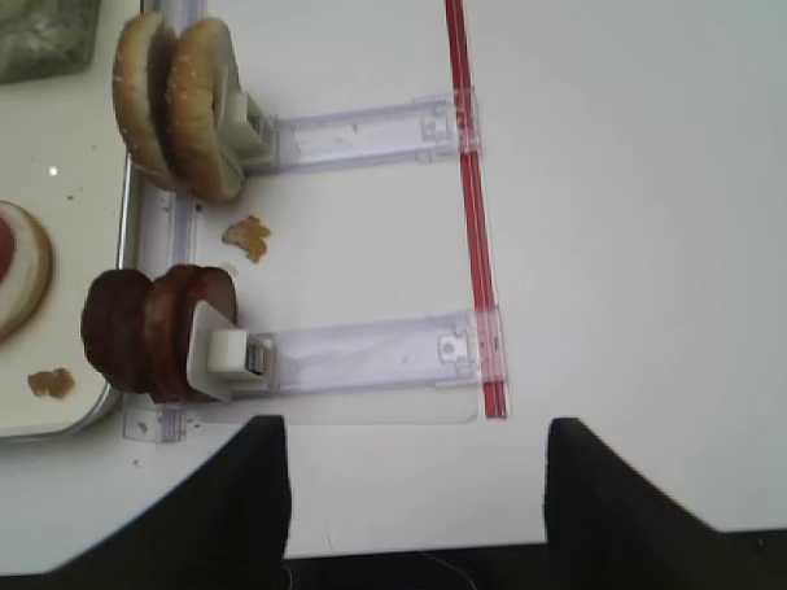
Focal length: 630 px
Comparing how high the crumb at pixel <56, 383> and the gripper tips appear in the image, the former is higher.
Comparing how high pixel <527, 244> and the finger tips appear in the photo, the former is higher.
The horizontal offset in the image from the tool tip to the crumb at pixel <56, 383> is 0.187 m to the left.
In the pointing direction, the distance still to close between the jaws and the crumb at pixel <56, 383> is 0.194 m.
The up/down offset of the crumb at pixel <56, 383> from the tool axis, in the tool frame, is 0.093 m down.
